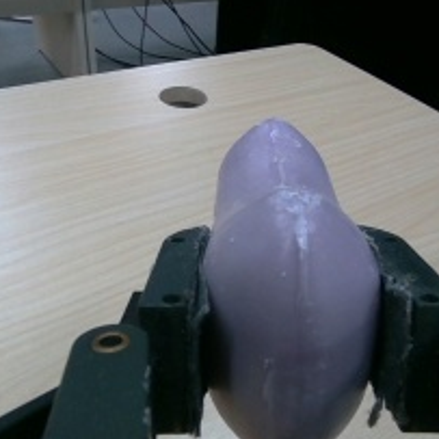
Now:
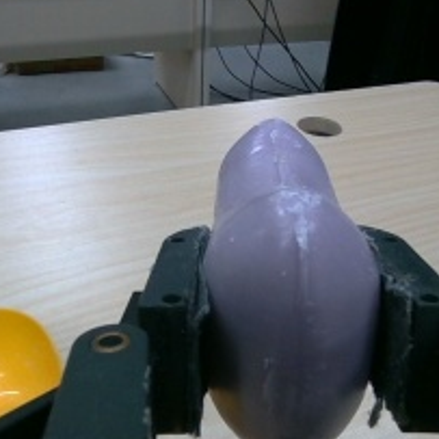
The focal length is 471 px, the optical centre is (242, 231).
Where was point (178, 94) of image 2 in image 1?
[63, 61]
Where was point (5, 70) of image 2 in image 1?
out of view
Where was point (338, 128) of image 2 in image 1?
[204, 98]
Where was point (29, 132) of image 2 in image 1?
out of view
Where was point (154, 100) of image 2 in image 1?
[38, 69]
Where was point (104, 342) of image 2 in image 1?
on the gripper
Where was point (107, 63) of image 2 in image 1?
out of view
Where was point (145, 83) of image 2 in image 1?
[27, 50]
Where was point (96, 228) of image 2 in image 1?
out of view
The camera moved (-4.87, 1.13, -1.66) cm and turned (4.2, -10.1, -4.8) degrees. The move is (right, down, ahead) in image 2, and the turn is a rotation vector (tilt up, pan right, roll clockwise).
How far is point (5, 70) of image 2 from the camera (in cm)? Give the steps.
Same point in image 1: out of view, so can't triangulate
Depth by eye ≈ 265.3 cm
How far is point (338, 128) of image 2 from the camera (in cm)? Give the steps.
Same point in image 1: (204, 98)
Lens distortion: small
With the camera's turn undone = (204, 98) rotated by (-4.2, 10.1, 4.8) degrees = (297, 135)
Disparity in x = 297 − 338 = -41 px
Pixels from centre = 297 − 242 = 55 px
Depth = (focal length × move right − pixels from centre × move ahead) / disparity = (471 × (-4.87) − 55 × (-1.66)) / (-41) = (-2293.77 − (-91.3)) / (-41) = -2202.47 / (-41) = 53.7 cm
